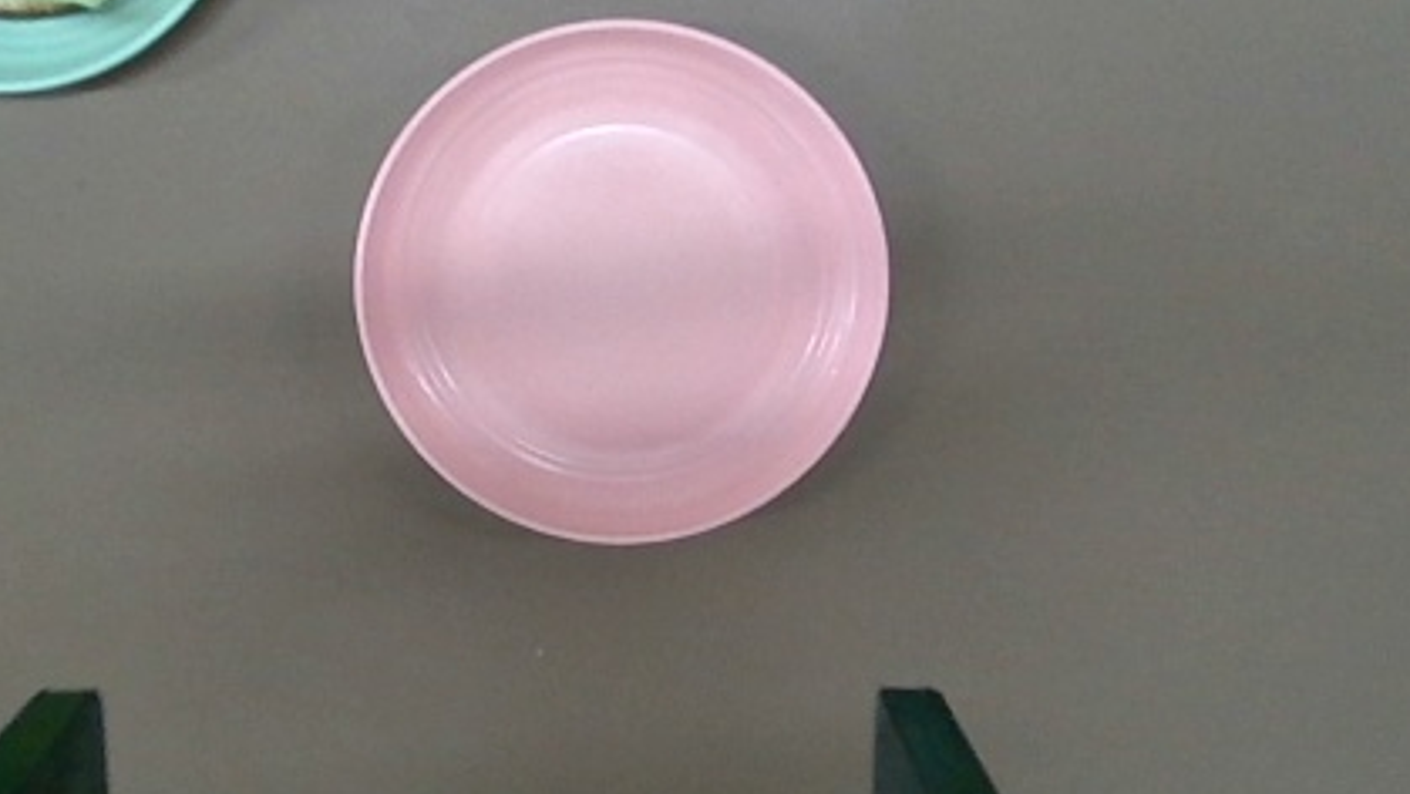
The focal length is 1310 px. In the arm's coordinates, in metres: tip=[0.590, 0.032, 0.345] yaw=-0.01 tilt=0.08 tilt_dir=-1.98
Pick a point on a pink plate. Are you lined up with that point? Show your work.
Pink plate: at (627, 280)
Where the gripper would land: (578, 242)
Gap right in the image ~ 0.019 m
Gap up in the image ~ -0.015 m
Image right, in the arm's axes = (cos(yaw), sin(yaw)) = (cos(-0.01), sin(-0.01)) = (1.000, -0.010)
Image up, in the arm's axes = (-sin(yaw), cos(yaw)) = (0.010, 1.000)
Move = gap right * image right + gap up * image up = 0.019 * (1.000, -0.010) + (-0.015) * (0.010, 1.000) = (0.019, -0.015) m
New position = tip + move = (0.590, 0.032) + (0.019, -0.015) = (0.609, 0.017) m
Distance to move = sqrt(0.019**2 + (-0.015)**2) = 0.024 m
Lined up (within 0.02 m)? 0.024 >= 0.02, so no
